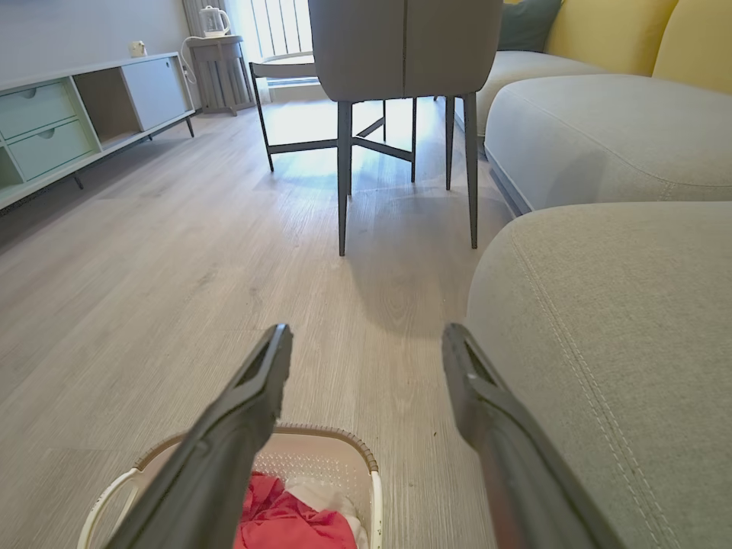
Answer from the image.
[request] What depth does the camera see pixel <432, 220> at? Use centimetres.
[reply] Its depth is about 124 cm.
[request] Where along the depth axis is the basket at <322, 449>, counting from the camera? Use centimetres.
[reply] Depth: 46 cm.
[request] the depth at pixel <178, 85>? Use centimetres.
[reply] Somewhere near 238 cm.
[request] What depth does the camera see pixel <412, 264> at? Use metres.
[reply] Its depth is about 1.03 m.
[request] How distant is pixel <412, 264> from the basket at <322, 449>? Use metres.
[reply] Close to 0.65 m.
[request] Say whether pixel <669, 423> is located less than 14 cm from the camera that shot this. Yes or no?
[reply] no
